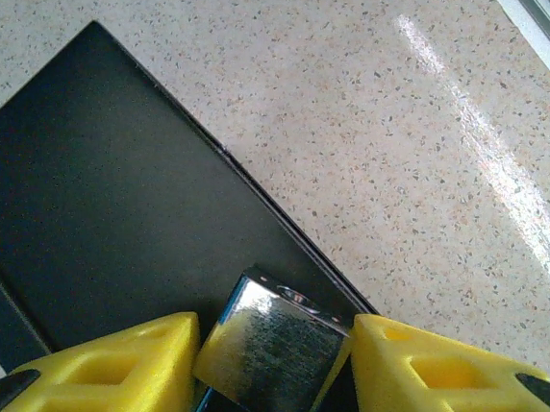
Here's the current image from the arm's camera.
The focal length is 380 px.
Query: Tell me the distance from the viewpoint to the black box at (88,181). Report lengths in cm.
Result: 10.7 centimetres
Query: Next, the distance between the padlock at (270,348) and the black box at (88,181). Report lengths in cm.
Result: 7.0 centimetres
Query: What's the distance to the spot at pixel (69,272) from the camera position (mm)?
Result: 105 millimetres
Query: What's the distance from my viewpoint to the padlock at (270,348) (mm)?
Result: 82 millimetres
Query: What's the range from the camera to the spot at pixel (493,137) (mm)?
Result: 257 millimetres
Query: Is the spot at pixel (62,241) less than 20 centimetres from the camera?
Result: Yes
